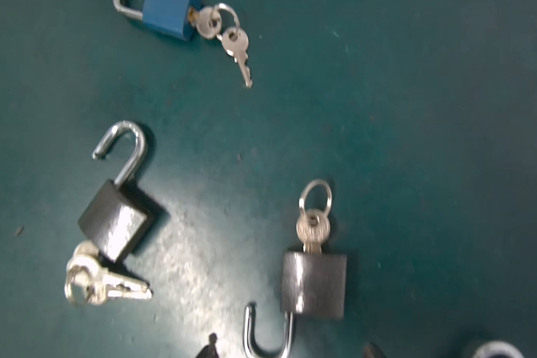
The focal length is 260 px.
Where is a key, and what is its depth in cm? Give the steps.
Location: (206, 19)
Edge pixels: (190, 22), (221, 22)
Apparent size = 221 - 190 = 31 px
True size ≈ 1.7 cm
Distance = focal length × true size / apparent size = 260 × 1.7 / 31 = 14.3 cm
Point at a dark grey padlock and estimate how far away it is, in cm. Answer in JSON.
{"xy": [313, 273], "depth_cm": 12.4}
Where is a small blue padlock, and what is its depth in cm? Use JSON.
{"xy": [170, 6], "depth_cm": 13.5}
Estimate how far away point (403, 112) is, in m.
0.134
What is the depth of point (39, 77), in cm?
15.3
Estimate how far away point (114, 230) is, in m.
0.134
